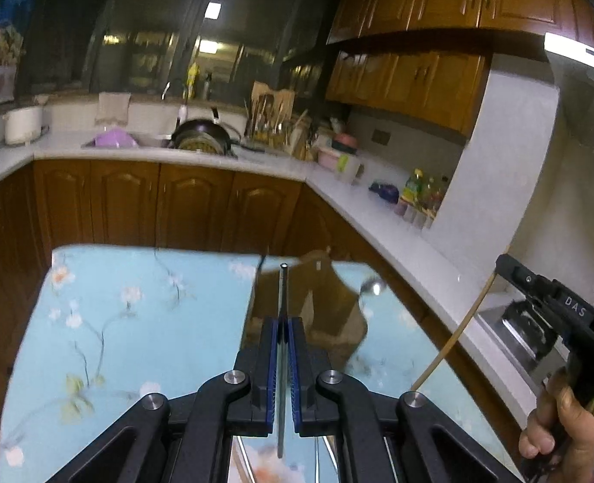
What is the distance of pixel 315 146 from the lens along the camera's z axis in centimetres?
172.2

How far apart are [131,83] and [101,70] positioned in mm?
259

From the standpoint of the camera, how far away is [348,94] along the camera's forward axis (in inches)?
62.70

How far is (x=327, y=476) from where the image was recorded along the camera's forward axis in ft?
0.79

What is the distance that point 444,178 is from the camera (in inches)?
46.54

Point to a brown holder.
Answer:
[313, 303]

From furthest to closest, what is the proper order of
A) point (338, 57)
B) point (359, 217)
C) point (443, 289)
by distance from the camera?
point (338, 57) → point (359, 217) → point (443, 289)

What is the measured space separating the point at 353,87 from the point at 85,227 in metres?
1.80

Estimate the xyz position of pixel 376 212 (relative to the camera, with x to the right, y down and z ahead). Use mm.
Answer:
(363, -132, 1187)

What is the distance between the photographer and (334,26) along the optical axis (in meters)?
1.55

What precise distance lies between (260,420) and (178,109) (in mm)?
1802

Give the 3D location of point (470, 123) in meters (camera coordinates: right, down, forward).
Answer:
(0.657, -0.448, 0.787)

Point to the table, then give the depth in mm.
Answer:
(115,307), 369 mm

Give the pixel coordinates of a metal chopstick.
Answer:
[283,290]

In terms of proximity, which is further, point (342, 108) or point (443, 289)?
point (342, 108)

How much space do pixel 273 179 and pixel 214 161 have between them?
30.5 centimetres

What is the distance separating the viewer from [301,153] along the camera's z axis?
66.56 inches

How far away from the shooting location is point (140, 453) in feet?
0.12

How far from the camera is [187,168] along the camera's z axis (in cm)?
113.9

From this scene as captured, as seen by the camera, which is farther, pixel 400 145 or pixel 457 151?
pixel 400 145
